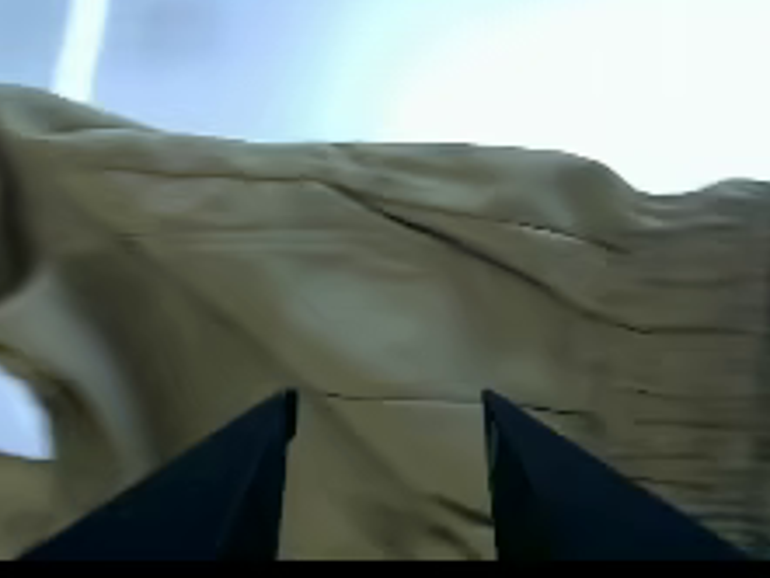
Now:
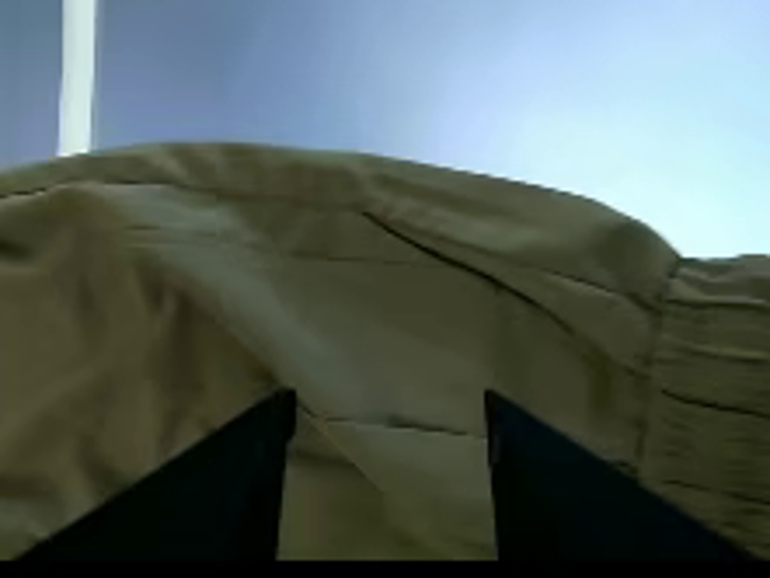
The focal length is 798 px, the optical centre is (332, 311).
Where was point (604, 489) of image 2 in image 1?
on the gripper
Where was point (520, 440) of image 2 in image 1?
on the gripper
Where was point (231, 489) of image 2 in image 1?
on the gripper
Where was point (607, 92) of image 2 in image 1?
out of view
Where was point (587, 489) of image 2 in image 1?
on the gripper
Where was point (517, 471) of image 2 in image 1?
on the gripper
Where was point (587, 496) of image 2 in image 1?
on the gripper
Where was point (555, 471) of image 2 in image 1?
on the gripper
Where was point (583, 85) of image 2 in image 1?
out of view
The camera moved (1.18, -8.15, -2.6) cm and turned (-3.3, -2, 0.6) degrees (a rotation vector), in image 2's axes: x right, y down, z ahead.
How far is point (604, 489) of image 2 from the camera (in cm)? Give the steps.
Match in image 1: it moves with the camera, so can't triangulate
Depth by eye ≈ 11.9 cm
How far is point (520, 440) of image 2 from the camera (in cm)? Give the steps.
Match in image 1: it moves with the camera, so can't triangulate
Depth by eye ≈ 14.0 cm
